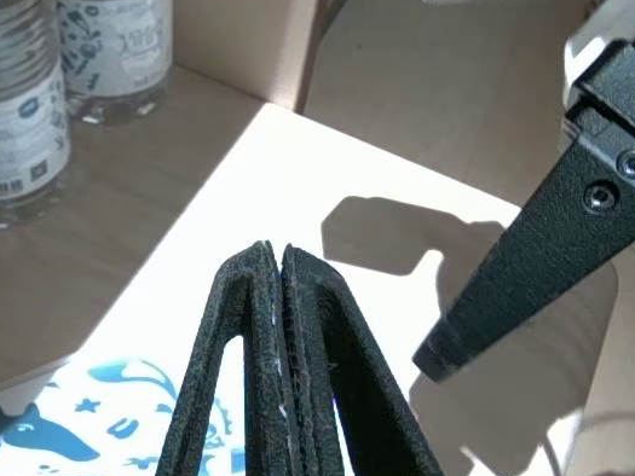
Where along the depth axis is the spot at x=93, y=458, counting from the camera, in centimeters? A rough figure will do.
29 cm
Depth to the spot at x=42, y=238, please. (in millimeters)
351 mm
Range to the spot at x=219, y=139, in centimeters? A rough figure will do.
41 cm
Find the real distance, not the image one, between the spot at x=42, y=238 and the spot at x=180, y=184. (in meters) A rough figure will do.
0.07 m
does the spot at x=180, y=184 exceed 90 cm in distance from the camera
no
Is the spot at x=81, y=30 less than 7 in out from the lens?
no
